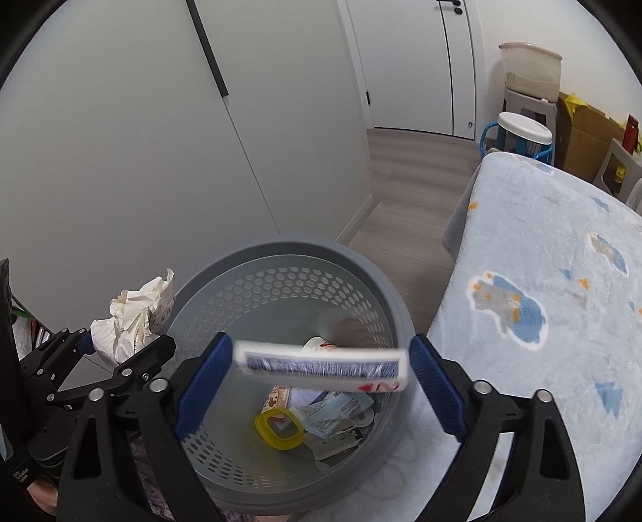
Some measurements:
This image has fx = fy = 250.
What's the camera depth reading for the surface at [286, 178]? Answer in cm. Number only.
=> 57.2
Where in the image can you see a grey perforated bin?
=> [361, 261]
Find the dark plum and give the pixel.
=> not in view
